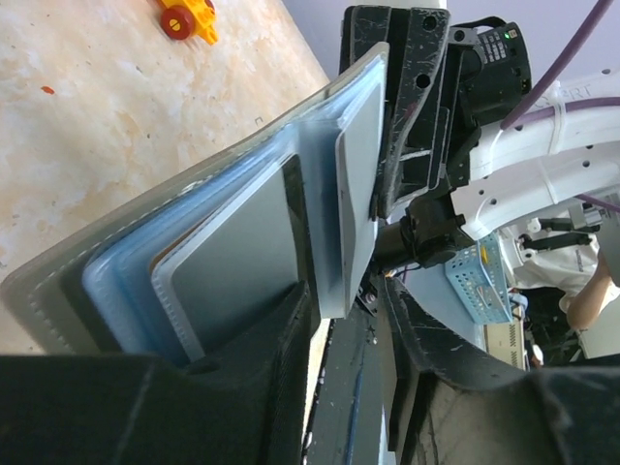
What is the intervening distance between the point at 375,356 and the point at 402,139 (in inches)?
14.22

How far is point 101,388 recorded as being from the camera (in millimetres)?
34

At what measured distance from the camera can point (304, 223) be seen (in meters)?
0.135

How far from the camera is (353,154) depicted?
13.5 cm

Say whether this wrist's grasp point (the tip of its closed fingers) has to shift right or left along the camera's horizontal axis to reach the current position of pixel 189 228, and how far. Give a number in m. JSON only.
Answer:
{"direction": "left", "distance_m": 0.040}

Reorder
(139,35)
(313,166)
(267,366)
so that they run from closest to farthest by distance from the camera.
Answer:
1. (267,366)
2. (313,166)
3. (139,35)

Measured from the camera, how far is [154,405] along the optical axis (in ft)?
0.116

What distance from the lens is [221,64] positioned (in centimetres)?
45.3

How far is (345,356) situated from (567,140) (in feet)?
1.021

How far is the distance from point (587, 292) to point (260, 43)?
1.232 m

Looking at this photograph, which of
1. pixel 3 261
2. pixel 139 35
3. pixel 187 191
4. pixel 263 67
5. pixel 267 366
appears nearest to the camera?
pixel 267 366

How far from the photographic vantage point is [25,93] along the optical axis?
0.267 metres

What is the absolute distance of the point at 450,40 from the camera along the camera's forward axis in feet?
0.763

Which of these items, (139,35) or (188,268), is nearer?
(188,268)

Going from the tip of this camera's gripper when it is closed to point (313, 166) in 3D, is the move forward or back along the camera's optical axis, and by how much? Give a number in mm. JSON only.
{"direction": "back", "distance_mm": 23}

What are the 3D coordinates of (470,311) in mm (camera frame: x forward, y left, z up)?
(940, -373, -183)

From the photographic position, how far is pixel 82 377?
35mm

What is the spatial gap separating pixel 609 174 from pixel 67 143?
0.478 meters

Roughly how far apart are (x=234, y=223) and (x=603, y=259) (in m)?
1.362

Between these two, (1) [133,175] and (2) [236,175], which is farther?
(1) [133,175]

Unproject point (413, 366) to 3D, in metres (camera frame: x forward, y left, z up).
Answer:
(0.085, -0.021, -0.028)

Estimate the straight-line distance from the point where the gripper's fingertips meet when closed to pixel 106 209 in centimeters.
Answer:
20.3

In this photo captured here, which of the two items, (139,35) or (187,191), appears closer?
(187,191)

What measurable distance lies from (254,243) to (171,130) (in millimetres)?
283

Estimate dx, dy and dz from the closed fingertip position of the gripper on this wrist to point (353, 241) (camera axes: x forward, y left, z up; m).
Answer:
(0.007, -0.002, 0.016)

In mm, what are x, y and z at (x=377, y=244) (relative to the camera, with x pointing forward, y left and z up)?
(565, -92, -16)

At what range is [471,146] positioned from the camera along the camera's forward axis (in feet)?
1.149
